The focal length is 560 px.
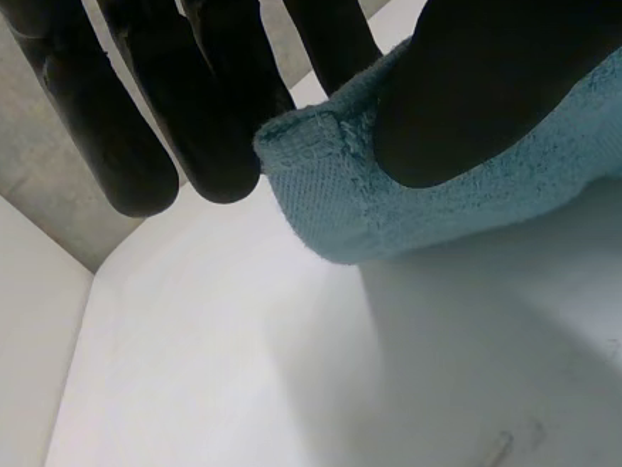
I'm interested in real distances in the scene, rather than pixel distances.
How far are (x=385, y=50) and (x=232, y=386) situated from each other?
0.388 metres

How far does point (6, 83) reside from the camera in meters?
0.607

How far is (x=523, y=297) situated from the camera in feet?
0.669

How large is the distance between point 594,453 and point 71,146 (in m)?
0.635

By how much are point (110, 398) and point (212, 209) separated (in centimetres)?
20.4

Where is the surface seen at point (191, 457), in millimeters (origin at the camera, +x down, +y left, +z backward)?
(109, 58, -272)

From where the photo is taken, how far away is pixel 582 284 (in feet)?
0.625

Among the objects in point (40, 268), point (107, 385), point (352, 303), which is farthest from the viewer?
point (40, 268)

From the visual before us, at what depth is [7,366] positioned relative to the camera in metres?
0.445

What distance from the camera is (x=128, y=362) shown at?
41.0 centimetres

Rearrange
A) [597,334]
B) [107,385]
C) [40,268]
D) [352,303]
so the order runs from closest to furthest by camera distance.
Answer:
1. [597,334]
2. [352,303]
3. [107,385]
4. [40,268]

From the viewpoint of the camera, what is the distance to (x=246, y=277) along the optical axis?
14.64 inches

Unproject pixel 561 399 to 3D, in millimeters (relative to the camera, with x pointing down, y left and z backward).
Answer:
(49, -73, -168)

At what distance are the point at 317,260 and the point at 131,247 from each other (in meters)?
0.389

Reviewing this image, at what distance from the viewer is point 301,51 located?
0.675m

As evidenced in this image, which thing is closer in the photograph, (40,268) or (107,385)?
(107,385)

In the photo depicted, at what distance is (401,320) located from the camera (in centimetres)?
23.9

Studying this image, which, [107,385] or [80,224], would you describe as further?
[80,224]

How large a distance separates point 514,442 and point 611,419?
0.027 m

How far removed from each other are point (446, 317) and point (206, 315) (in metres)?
0.196

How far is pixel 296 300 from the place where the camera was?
308 millimetres

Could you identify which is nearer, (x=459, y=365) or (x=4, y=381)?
(x=459, y=365)

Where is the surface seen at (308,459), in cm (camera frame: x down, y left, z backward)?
(8.7, 0.1, -21.9)
